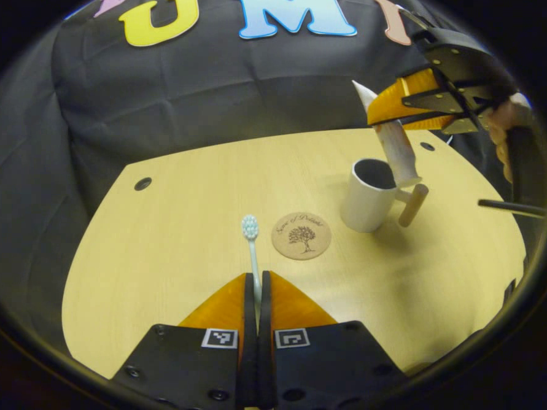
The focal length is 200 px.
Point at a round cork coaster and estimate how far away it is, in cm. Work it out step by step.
Location: (302, 231)
Endpoints: (272, 236), (331, 236)
Span in the image = 331 - 272 = 59 px
True span ~ 10.0 cm
Distance = focal length * true span / span in the image = 200 * 10.0 / 59 = 33.9 cm
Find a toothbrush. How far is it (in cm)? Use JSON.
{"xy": [250, 229], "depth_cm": 15.0}
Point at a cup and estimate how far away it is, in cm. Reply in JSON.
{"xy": [372, 191], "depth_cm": 24.3}
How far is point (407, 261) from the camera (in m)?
0.239
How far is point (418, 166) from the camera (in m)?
0.414
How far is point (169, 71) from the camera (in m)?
0.513
